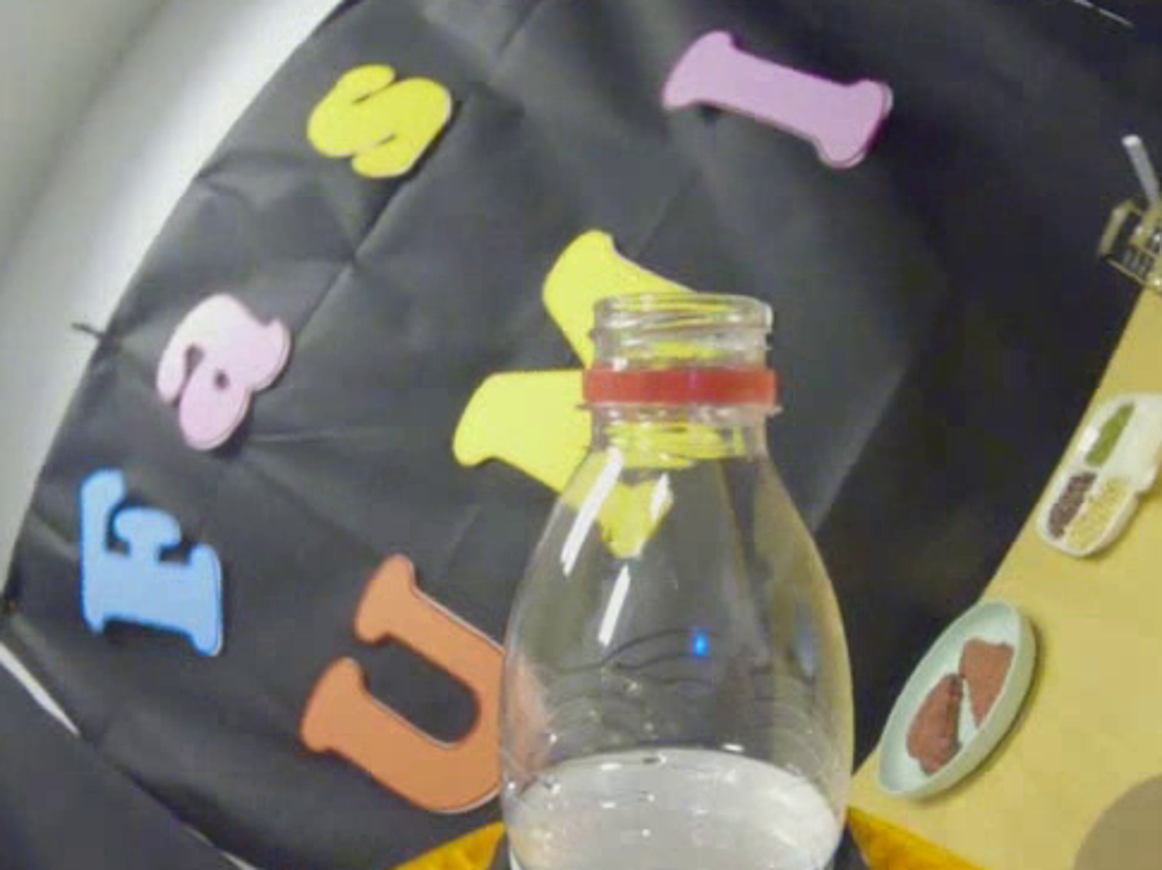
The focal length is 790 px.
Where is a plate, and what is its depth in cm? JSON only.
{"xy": [911, 780], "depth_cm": 56.8}
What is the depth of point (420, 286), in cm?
96.7
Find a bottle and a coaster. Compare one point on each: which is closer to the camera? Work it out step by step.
Bottle: pixel (676, 679), depth ≈ 10.4 cm
Coaster: pixel (1146, 847), depth ≈ 30.2 cm
Comparison: 10.4 < 30.2
Closer: bottle
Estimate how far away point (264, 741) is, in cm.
95.5
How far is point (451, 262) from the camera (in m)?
0.960
